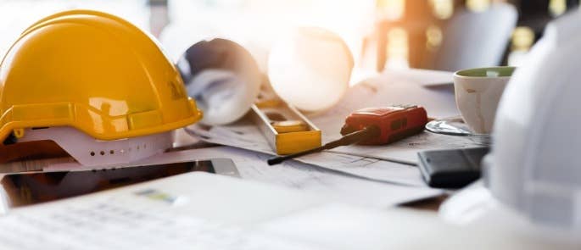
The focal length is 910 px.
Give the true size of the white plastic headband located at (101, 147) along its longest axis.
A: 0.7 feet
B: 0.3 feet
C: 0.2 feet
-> A
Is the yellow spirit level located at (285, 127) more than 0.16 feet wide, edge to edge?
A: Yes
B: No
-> A
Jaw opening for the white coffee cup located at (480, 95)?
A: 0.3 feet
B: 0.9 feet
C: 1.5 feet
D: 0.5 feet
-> A
